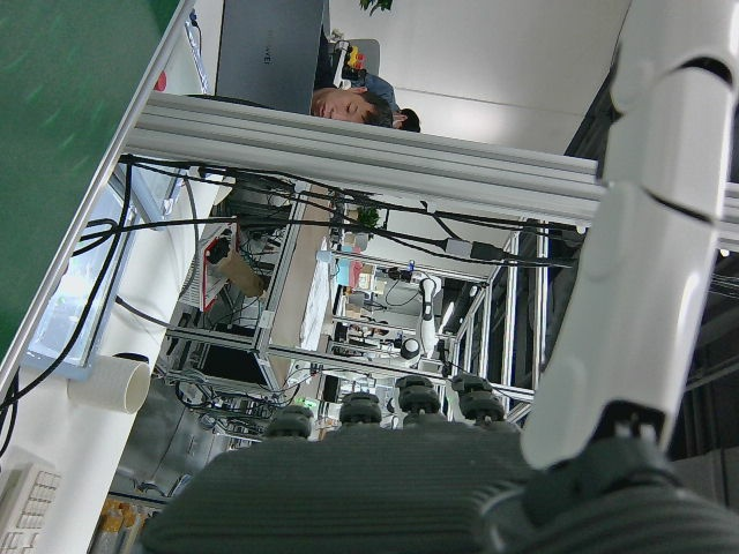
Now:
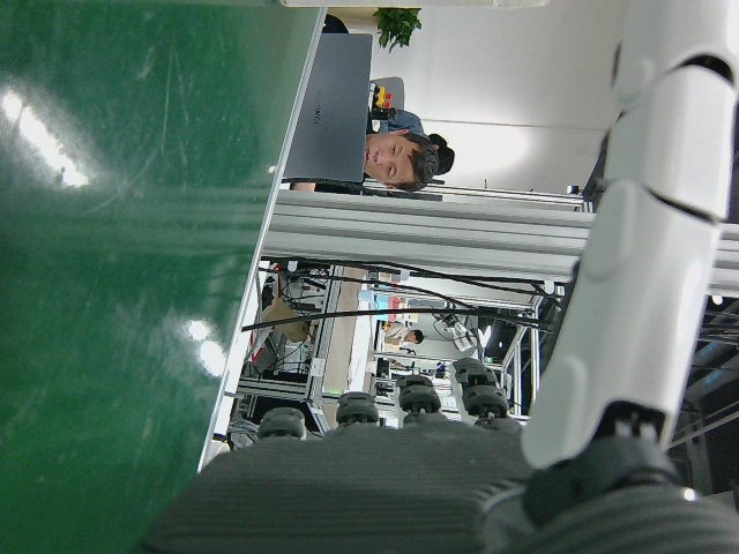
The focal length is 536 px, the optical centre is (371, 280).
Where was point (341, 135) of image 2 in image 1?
[290, 78]
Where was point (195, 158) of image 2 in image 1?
out of view
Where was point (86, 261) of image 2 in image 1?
out of view
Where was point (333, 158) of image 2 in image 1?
[281, 101]
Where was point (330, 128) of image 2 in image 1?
[280, 70]
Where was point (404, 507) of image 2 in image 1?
on the gripper
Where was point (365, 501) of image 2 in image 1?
on the gripper
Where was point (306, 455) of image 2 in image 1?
on the gripper
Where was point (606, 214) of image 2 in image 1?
on the gripper
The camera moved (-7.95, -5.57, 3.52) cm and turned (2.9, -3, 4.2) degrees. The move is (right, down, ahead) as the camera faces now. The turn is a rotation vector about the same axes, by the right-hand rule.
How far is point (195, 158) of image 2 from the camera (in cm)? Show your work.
In image 1: out of view, so can't triangulate
Depth ~ 22.3 cm
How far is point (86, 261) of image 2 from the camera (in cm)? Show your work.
In image 1: out of view, so can't triangulate
Depth ~ 15.3 cm
